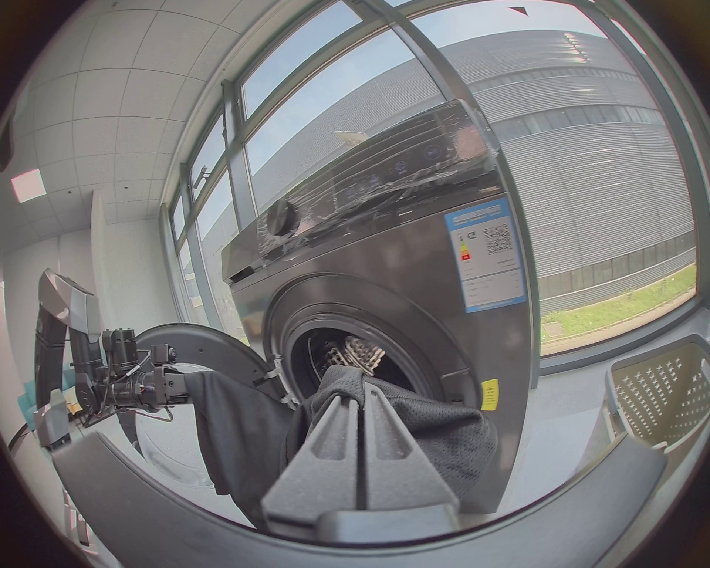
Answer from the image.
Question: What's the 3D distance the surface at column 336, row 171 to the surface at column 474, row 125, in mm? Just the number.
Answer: 175

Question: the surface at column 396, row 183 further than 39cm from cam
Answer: No.

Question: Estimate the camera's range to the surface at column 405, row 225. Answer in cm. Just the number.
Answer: 20.7

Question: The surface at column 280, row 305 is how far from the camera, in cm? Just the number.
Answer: 36.5

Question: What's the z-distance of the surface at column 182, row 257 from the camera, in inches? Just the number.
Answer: 106.6

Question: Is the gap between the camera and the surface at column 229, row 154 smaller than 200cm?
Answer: Yes.

